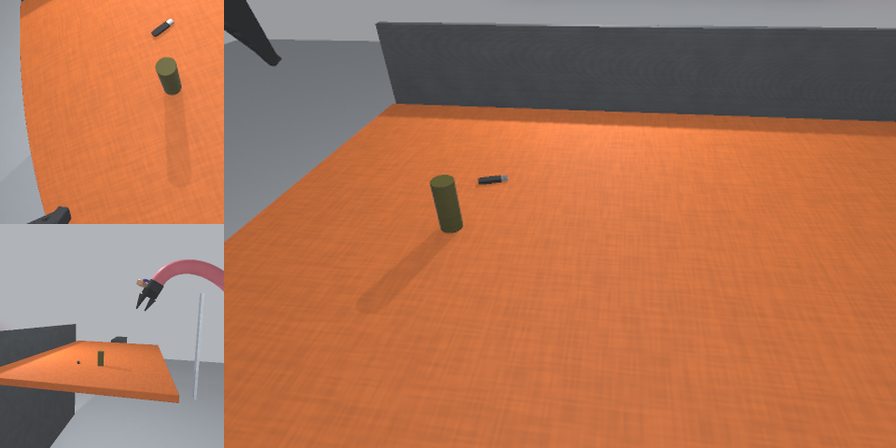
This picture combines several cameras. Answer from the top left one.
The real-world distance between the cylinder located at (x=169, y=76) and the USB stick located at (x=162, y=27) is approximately 16.8 cm.
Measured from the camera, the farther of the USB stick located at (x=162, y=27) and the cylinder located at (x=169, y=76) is the USB stick.
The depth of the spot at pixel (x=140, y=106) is 46.3 cm.
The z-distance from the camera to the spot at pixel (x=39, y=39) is 62.3 cm.
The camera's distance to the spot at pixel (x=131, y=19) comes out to 53.9 cm.
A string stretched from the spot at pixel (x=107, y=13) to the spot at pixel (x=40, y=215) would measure 125.8 cm.
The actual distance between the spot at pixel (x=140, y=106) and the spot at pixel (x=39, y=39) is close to 34.1 cm.
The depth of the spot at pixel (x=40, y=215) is 140.9 cm.
